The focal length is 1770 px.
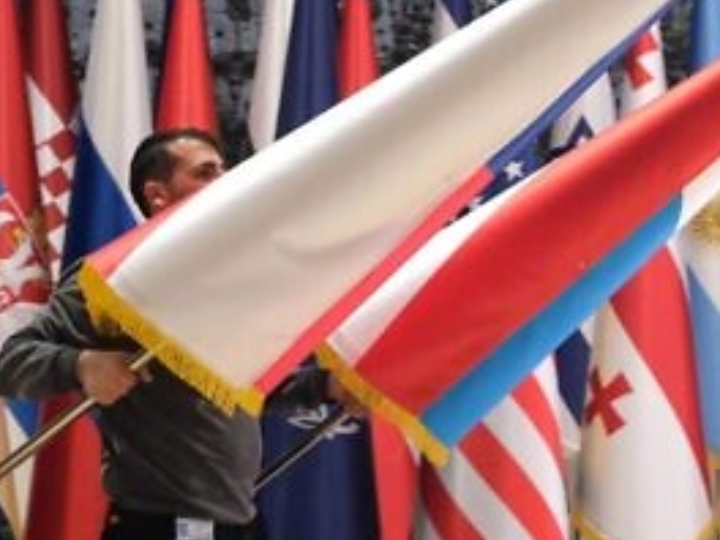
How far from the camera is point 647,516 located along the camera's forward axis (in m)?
3.74

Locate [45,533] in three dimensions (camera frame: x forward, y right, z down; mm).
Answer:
(3557, -630, 526)

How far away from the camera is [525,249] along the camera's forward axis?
2.19 metres

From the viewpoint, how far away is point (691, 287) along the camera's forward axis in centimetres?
393

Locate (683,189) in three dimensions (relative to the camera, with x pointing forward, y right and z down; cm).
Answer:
(222, 41, -10)

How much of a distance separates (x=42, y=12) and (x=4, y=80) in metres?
0.20

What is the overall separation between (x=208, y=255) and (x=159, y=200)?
3.18 ft

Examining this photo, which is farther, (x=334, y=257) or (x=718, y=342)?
(x=718, y=342)

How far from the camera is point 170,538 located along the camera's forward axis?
2929 mm

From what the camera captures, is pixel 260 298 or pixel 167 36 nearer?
pixel 260 298

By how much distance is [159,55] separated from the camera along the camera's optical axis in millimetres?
4107

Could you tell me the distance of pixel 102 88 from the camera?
378 centimetres

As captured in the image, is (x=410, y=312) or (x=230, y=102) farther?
(x=230, y=102)

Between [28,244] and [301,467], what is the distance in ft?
2.43

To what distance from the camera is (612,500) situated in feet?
12.3

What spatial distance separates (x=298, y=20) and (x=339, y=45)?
4.2 inches

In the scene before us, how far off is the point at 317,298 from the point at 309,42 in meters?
1.86

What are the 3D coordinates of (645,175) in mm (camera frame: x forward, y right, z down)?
(2181, 352, -116)

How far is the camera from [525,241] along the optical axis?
86.3 inches

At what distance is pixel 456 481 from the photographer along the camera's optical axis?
364 cm

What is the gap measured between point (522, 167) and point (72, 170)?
0.97m
